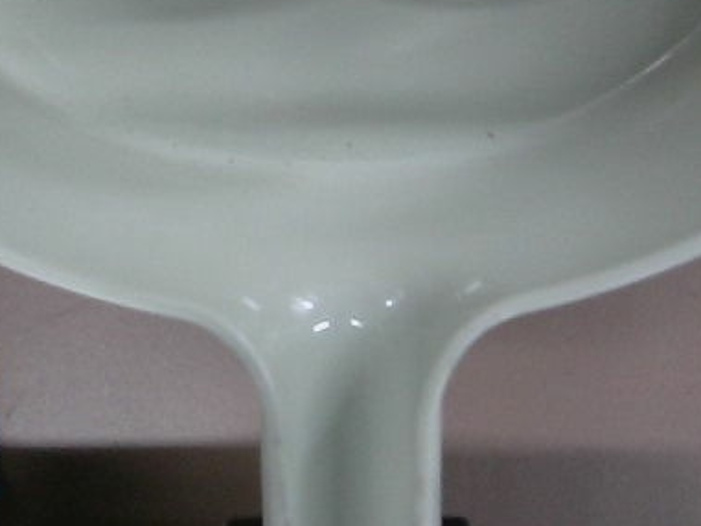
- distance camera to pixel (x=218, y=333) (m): 0.154
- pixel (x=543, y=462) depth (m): 0.237
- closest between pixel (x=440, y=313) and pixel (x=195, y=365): pixel (x=440, y=313)
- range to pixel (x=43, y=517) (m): 0.238
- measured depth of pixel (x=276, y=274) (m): 0.159
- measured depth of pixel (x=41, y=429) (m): 0.228
